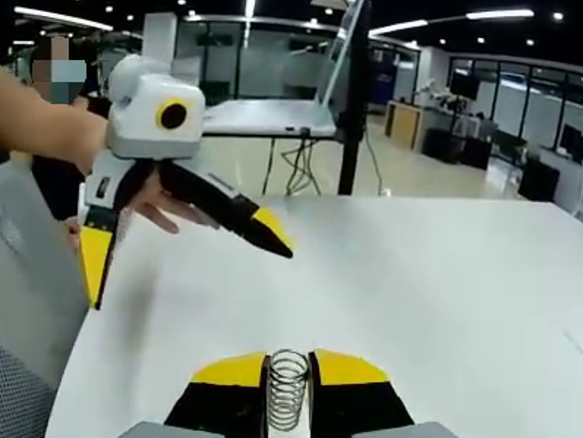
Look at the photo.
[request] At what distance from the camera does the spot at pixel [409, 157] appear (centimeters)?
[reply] Maybe 456.2 centimeters.
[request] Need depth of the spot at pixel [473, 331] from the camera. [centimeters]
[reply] That's 29.3 centimeters.
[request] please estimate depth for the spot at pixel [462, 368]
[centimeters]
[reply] It's about 24.6 centimeters away.
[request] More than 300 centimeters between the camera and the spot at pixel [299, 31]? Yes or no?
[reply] Yes.
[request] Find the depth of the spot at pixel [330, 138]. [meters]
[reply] It's roughly 0.478 meters from the lens.
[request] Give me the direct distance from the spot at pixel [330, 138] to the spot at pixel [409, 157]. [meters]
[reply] Close to 4.535 meters.
